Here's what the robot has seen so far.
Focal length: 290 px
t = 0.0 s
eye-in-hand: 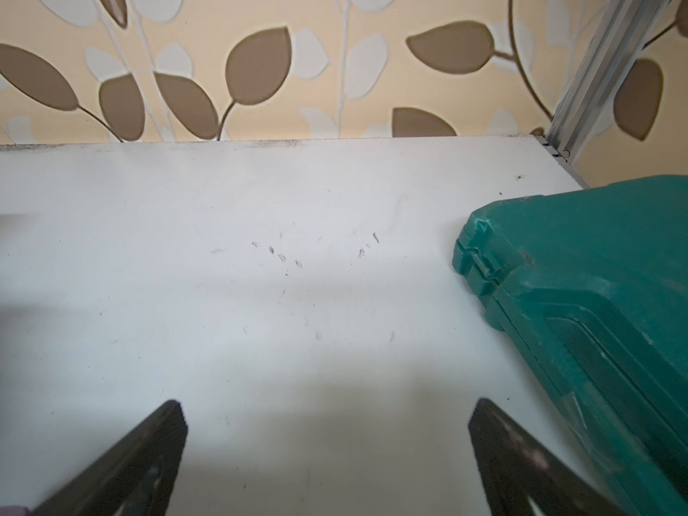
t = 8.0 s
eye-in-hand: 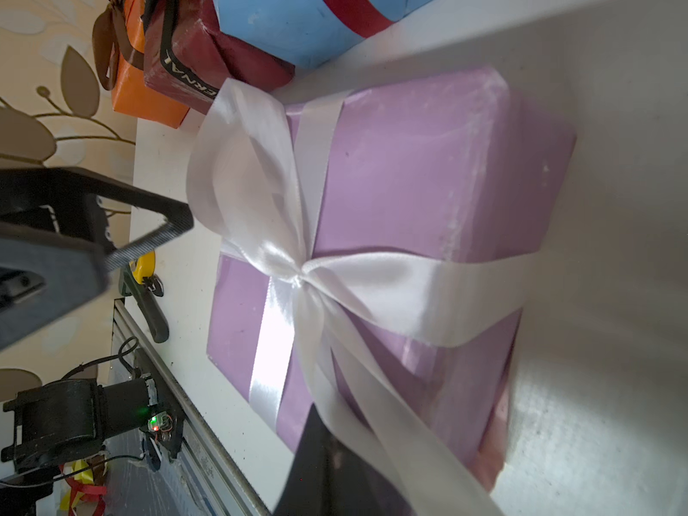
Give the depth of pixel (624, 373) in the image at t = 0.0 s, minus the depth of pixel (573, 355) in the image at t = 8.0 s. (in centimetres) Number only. 3.9
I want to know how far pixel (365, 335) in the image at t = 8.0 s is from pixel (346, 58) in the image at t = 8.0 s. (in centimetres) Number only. 18.2
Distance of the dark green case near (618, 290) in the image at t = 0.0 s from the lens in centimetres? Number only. 17.3
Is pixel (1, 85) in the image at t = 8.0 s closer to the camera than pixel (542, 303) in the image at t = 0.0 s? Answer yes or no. No
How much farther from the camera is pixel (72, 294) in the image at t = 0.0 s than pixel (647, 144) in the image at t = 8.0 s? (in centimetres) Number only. 12.4
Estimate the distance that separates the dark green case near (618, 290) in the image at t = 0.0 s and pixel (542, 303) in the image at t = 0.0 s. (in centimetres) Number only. 3.8
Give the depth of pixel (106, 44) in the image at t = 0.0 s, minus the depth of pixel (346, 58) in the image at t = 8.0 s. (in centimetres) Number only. 15.9
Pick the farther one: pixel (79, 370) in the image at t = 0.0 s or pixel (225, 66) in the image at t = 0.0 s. pixel (225, 66) in the image at t = 0.0 s
